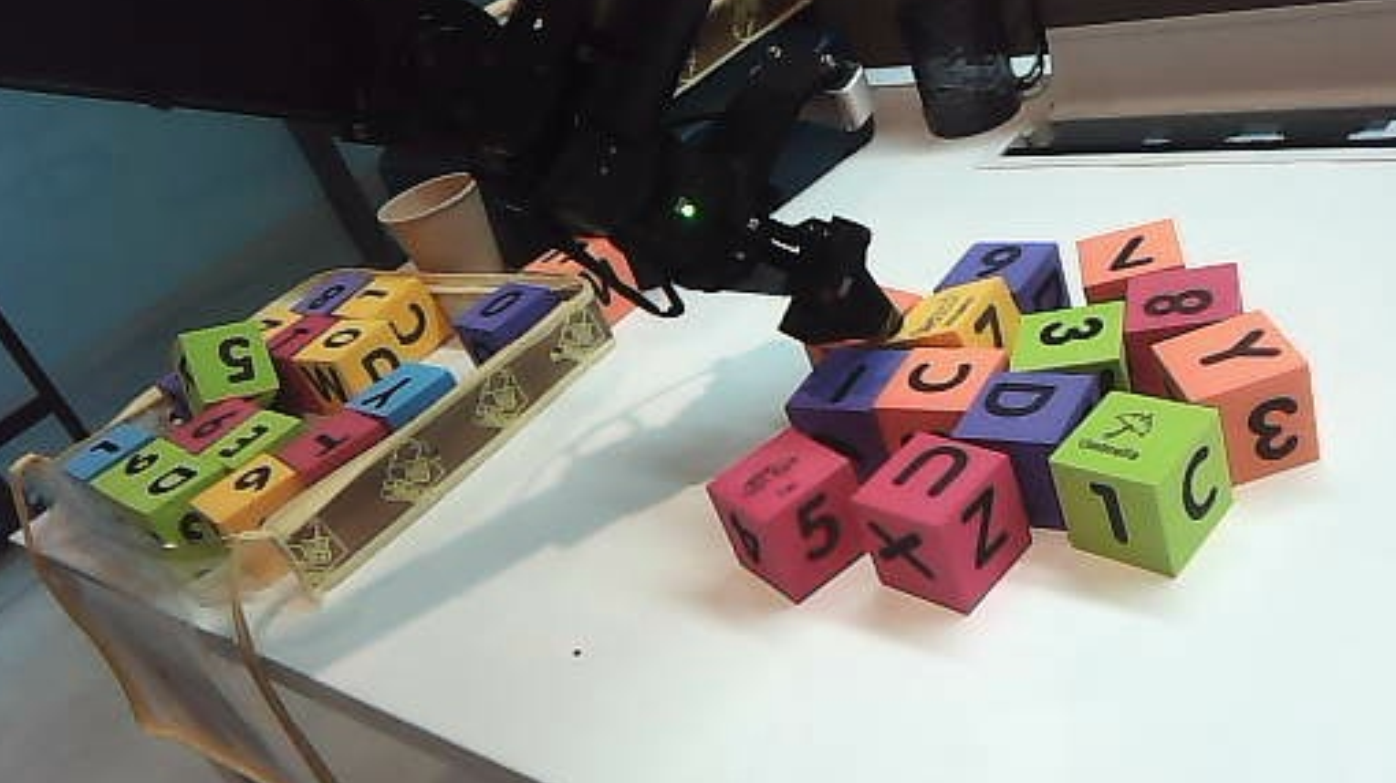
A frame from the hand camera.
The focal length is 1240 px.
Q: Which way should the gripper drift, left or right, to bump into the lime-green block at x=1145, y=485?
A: Right
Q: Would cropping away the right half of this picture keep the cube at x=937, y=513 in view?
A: No
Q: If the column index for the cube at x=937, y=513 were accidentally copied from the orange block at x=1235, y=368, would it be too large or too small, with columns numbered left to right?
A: Too large
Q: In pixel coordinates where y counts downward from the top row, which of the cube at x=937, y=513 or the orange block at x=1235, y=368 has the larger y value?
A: The cube
